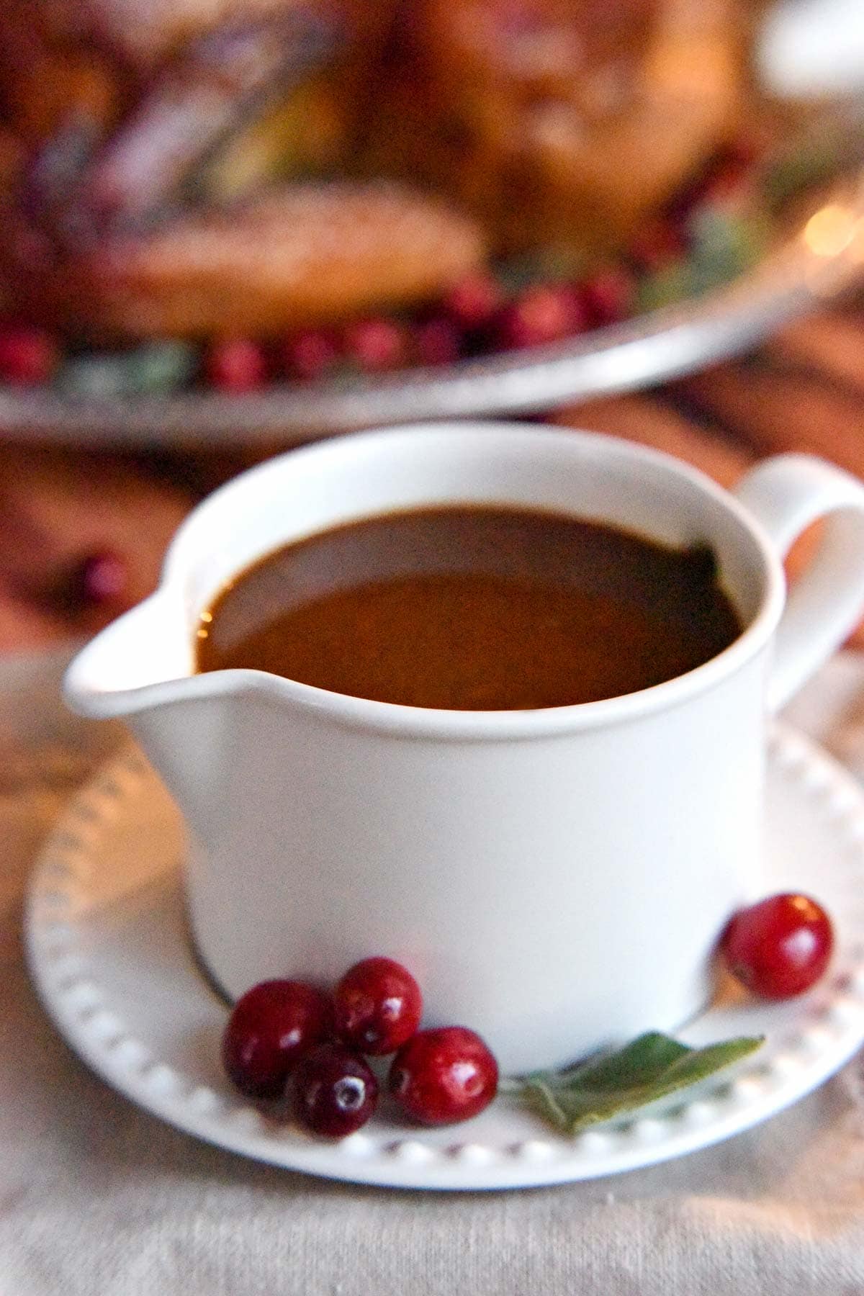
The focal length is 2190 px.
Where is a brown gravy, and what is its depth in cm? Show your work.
Position in the image: (473, 610)
Edge pixels: (205, 615), (734, 610)
Span in the image = √((734 − 205)² + (615 − 610)²) = 529 px
Actual span ≈ 8.3 cm
Distance = focal length × actual span ÷ span in the image = 2190 × 8.3 ÷ 529 = 34.4 cm
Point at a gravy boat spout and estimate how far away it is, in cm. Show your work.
Position in the image: (134, 662)
Edge pixels: (75, 711), (186, 618)
Span in the image = √((186 − 75)² + (711 − 618)²) = 145 px
Actual span ≈ 2.1 cm
Distance = focal length × actual span ÷ span in the image = 2190 × 2.1 ÷ 145 = 31.7 cm
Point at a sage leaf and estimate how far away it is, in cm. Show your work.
Position in the image: (626, 1077)
Edge pixels: (525, 1103), (763, 1038)
Span in the image = √((763 − 525)² + (1103 − 1038)²) = 247 px
Actual span ≈ 3.6 cm
Distance = focal length × actual span ÷ span in the image = 2190 × 3.6 ÷ 247 = 31.9 cm
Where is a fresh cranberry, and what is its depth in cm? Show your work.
Position in the image: (272, 1035)
Edge pixels: (236, 1085), (309, 985)
Span in the image = √((309 − 236)² + (1085 − 985)²) = 124 px
Actual span ≈ 1.8 cm
Distance = focal length × actual span ÷ span in the image = 2190 × 1.8 ÷ 124 = 31.8 cm
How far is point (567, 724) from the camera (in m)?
0.297
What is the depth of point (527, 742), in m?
0.298
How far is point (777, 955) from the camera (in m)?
0.329
